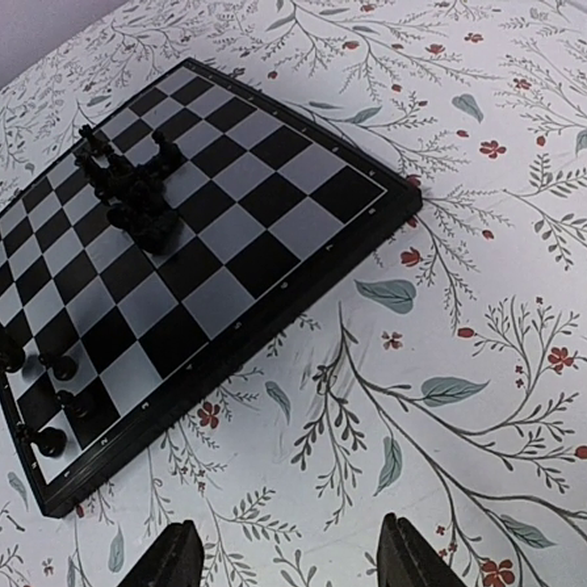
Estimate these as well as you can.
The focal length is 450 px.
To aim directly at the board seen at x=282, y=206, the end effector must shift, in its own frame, up.
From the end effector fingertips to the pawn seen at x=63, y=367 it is 0.197 meters.
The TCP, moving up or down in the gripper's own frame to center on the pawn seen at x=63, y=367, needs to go 0.044 meters down.
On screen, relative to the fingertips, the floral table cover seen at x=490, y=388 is higher.
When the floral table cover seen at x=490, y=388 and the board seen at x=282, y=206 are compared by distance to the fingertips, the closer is the floral table cover.
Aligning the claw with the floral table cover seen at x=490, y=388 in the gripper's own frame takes 0.099 meters right and 0.028 meters down.
